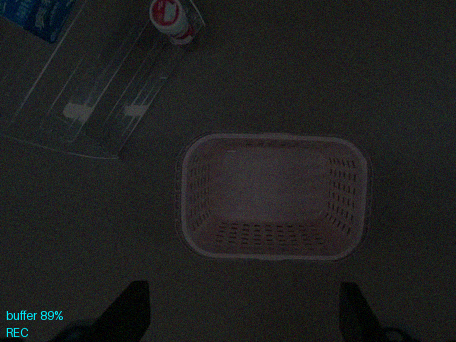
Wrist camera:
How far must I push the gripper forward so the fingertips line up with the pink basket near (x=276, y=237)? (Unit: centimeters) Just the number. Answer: 42.9
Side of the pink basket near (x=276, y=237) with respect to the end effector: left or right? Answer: right
